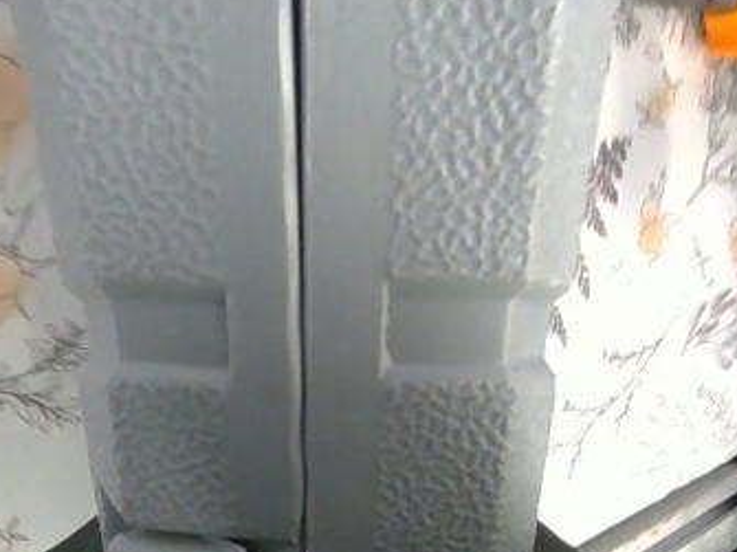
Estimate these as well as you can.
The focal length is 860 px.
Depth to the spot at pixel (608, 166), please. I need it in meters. 0.288
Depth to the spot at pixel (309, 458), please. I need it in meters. 0.075
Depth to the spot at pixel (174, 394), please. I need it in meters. 0.074
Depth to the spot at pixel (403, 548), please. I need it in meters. 0.079
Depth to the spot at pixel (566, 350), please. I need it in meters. 0.289
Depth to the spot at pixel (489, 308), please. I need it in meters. 0.072
